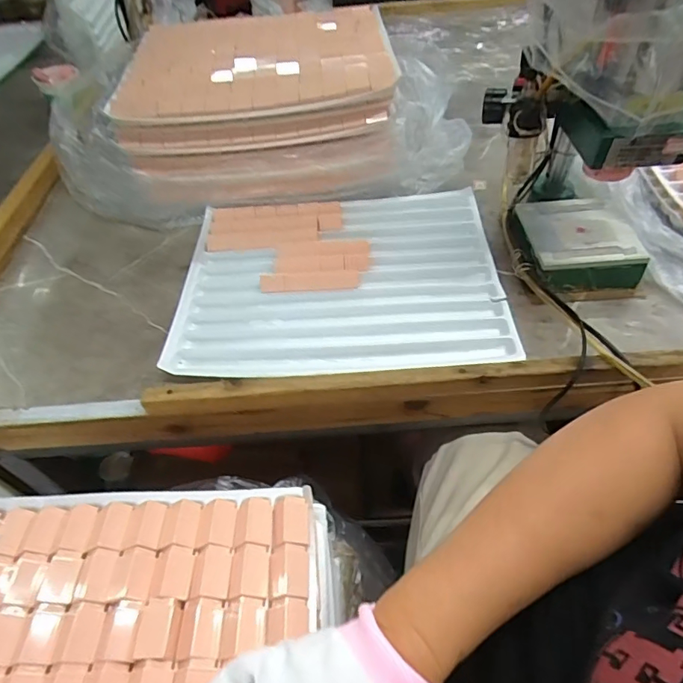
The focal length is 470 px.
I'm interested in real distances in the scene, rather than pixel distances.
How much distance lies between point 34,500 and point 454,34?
4.076ft

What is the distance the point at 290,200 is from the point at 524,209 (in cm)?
32.4

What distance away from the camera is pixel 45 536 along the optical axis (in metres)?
0.382

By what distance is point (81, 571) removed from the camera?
0.361 metres

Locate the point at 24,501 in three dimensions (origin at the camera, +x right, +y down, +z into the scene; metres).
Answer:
(-0.275, 0.139, 0.406)

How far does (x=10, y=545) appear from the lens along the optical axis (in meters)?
0.378

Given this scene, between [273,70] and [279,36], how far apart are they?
168 millimetres

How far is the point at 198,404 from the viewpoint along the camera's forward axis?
482 mm

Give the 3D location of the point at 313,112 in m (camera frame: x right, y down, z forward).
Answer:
(-0.037, -0.299, 0.611)

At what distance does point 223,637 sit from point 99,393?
301 mm

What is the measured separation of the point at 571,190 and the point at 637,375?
0.292 m

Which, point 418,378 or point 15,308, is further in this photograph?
point 15,308

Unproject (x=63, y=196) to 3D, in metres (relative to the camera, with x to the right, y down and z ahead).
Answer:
(-0.432, -0.226, 0.728)

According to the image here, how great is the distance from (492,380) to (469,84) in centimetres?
64.9

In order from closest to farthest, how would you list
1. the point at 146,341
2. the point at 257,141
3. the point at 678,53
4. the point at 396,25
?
the point at 678,53
the point at 146,341
the point at 257,141
the point at 396,25

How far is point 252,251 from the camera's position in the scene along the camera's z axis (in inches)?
25.00

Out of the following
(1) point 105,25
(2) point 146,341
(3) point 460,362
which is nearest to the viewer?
(3) point 460,362

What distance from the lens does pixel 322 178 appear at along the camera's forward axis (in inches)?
26.34

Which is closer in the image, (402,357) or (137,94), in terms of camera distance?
(402,357)

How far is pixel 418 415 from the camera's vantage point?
0.524 m

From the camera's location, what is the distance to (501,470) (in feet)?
1.616

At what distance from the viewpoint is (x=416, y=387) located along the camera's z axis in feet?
1.570

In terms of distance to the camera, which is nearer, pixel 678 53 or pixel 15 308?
pixel 678 53
